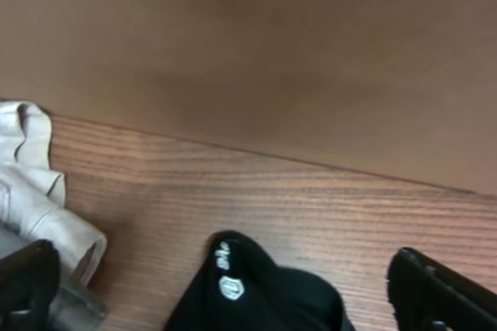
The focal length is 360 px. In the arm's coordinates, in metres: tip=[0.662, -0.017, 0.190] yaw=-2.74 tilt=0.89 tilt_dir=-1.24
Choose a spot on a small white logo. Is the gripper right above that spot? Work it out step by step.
Small white logo: at (231, 286)
Going straight down, the gripper lands at: (205, 284)
Error right in the picture: about 0.020 m
Error up in the picture: about -0.001 m
Picture right, in the arm's axes = (cos(yaw), sin(yaw)) = (cos(-2.74), sin(-2.74)) = (-0.920, -0.391)
Picture up, in the arm's axes = (-sin(yaw), cos(yaw)) = (0.391, -0.920)
Move = error right * picture right + error up * picture up = 0.020 * (-0.920, -0.391) + (-0.001) * (0.391, -0.920) = (-0.019, -0.007) m
Goal = tip + move = (0.662, -0.017) + (-0.019, -0.007) = (0.643, -0.024) m
Length of the move = sqrt((-0.019)^2 + (-0.007)^2) = 0.02025 m
Lined up (within 0.02 m)? 0.02025 >= 0.02, so no
